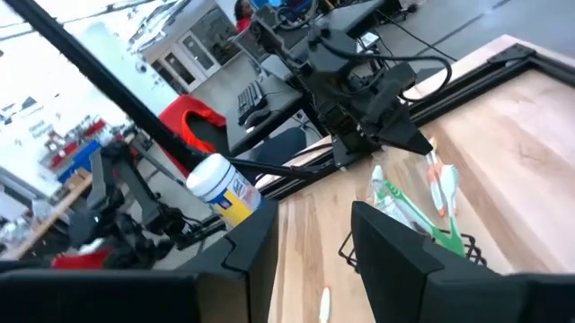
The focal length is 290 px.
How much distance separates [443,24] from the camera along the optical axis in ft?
9.201

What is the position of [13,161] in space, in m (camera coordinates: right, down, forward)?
(-3.732, -0.021, 3.930)

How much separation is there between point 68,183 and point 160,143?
3.057m

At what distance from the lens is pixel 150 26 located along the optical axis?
4.584m

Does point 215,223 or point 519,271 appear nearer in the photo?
point 519,271

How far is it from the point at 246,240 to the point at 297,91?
3.568ft

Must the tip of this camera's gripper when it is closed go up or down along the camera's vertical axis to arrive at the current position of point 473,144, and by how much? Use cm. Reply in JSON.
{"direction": "up", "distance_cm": 5.0}

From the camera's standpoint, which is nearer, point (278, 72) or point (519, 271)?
point (519, 271)

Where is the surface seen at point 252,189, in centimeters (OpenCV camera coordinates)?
(-8.2, 6.5, 69.2)

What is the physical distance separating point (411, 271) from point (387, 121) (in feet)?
1.237

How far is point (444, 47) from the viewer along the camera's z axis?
251.8cm

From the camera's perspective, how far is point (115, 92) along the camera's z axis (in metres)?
0.620

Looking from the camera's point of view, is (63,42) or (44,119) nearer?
(63,42)

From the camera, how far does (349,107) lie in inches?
17.57

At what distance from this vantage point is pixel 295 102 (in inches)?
42.99

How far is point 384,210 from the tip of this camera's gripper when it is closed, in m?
0.181

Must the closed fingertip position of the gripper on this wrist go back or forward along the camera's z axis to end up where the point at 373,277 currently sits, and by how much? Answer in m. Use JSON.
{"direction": "back", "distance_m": 0.024}

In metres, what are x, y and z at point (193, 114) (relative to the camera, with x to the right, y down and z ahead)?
(-0.525, -0.270, 1.628)

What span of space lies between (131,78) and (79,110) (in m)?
1.283

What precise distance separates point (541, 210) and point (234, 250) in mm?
461

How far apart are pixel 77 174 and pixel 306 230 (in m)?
3.289

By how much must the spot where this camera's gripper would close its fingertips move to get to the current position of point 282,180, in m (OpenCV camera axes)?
(-0.024, 0.031, 0.692)

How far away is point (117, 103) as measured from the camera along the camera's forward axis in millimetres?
629

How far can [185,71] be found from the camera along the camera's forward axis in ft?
16.352

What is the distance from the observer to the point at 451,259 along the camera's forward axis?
0.063 meters

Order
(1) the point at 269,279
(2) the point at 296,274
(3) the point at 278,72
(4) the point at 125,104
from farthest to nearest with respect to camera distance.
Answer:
1. (3) the point at 278,72
2. (4) the point at 125,104
3. (2) the point at 296,274
4. (1) the point at 269,279

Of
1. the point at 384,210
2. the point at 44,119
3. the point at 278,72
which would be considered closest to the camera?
the point at 384,210
